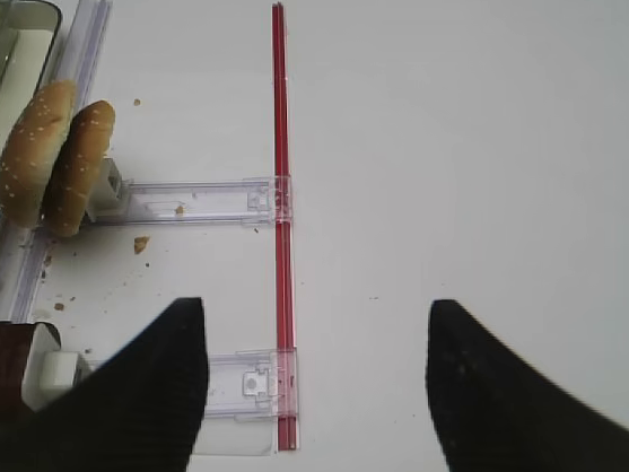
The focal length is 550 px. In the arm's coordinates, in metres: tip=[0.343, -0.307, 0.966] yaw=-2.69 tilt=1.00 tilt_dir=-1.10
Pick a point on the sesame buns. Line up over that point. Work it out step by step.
Sesame buns: pixel (52, 155)
Going straight down, the gripper lands at: (320, 457)
Offset right in the picture ≈ -0.129 m
Offset up in the picture ≈ 0.117 m
Picture right, in the arm's axes = (cos(yaw), sin(yaw)) = (cos(-2.69), sin(-2.69)) = (-0.900, -0.436)
Picture up, in the arm's axes = (-sin(yaw), cos(yaw)) = (0.436, -0.900)
Move = offset right × picture right + offset up × picture up = -0.129 × (-0.900, -0.436) + 0.117 × (0.436, -0.900) = (0.167, -0.049) m
Goal = tip + move = (0.343, -0.307) + (0.167, -0.049) = (0.510, -0.356) m
Length of the move = √(0.167² + (-0.049)²) = 0.174 m
Lined up before moving (within 0.02 m)? 0.174 ≥ 0.02, so no
